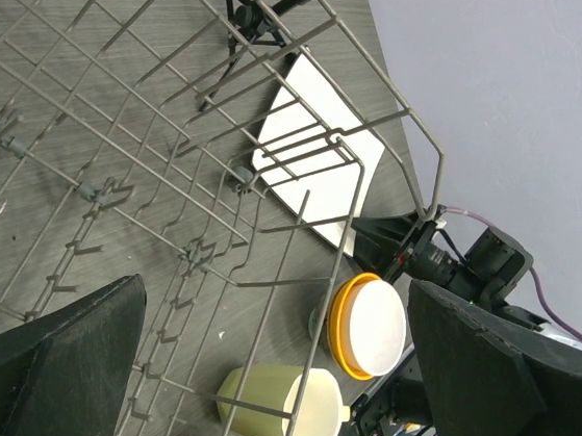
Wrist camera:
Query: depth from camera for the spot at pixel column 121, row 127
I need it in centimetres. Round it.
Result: 42 centimetres
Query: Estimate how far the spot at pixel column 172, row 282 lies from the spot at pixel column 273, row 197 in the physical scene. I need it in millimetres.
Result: 184 millimetres
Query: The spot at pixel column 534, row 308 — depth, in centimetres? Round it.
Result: 81 centimetres
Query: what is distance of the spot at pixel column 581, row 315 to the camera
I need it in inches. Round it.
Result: 30 inches
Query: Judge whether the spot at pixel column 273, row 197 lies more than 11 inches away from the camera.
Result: yes
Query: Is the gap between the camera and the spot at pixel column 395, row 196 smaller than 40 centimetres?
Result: no
